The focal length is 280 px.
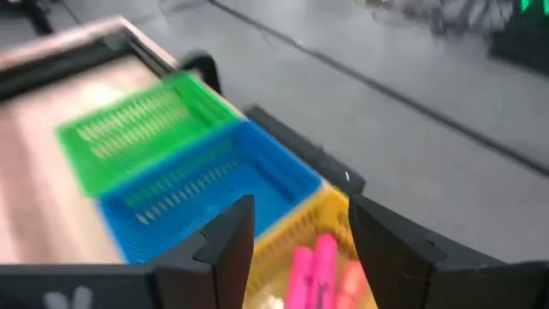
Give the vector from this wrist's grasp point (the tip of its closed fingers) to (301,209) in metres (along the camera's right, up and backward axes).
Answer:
(0.009, -0.023, -0.107)

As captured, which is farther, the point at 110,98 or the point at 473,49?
the point at 473,49

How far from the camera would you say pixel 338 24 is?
244.4 centimetres

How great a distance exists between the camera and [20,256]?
0.252 m

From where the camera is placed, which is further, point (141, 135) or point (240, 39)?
point (240, 39)

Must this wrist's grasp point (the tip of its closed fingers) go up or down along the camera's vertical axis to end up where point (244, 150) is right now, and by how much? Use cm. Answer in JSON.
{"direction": "up", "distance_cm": 2.4}

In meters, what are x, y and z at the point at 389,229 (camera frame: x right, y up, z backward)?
(0.031, -0.020, -0.075)

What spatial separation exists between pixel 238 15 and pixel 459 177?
7.545 ft

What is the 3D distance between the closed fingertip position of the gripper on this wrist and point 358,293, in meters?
0.143

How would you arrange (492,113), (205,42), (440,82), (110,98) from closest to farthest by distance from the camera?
1. (110,98)
2. (492,113)
3. (440,82)
4. (205,42)

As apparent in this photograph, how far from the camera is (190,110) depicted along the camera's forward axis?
1.188ft

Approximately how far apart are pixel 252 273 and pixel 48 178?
267 millimetres

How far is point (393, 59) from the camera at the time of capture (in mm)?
2055

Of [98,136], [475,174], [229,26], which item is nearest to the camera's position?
[98,136]

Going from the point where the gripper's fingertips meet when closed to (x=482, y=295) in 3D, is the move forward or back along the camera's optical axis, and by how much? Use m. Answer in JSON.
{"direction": "back", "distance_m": 0.063}

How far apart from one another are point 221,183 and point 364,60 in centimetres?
203.3

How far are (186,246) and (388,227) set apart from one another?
53 millimetres

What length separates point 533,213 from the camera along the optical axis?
1.201 m

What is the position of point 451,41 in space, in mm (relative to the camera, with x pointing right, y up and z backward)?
(1418, 920, -2224)

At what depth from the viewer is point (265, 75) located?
1.942 m

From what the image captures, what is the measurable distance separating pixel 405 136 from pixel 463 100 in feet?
1.788

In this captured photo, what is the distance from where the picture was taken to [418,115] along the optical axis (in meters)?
1.637

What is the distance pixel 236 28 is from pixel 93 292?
266.5 cm

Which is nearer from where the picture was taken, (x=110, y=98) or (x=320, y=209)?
(x=320, y=209)

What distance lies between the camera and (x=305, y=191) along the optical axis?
0.244 metres

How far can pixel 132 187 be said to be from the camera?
0.237m

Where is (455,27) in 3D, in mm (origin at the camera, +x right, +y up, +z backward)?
(1512, 1073, -2315)
